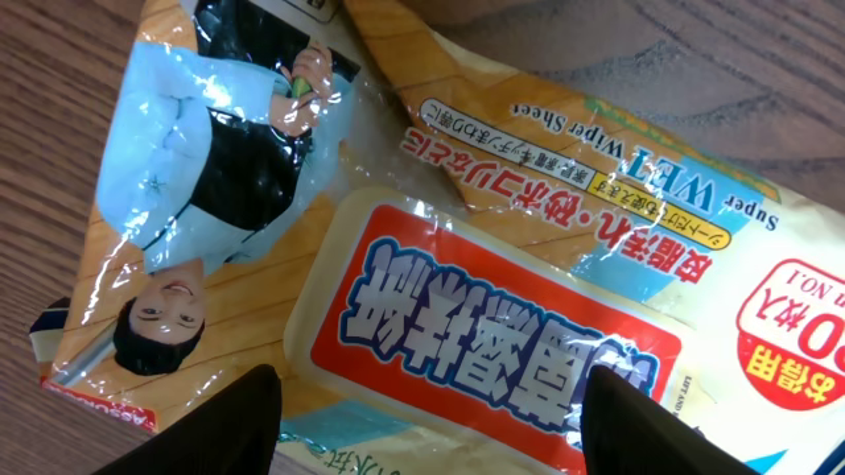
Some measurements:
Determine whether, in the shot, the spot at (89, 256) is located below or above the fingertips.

Above

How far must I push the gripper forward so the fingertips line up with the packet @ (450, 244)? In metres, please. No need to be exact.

0.02

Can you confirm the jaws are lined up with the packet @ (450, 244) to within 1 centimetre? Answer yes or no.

No

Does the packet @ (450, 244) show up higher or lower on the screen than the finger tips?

Higher

